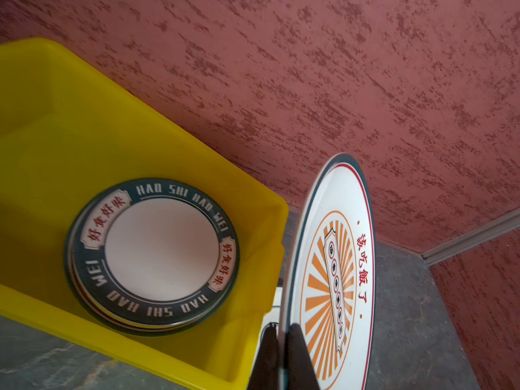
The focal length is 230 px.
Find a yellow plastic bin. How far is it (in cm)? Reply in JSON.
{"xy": [55, 135], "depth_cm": 31.5}
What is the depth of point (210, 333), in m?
0.29
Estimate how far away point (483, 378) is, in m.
0.63
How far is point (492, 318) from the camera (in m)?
0.65
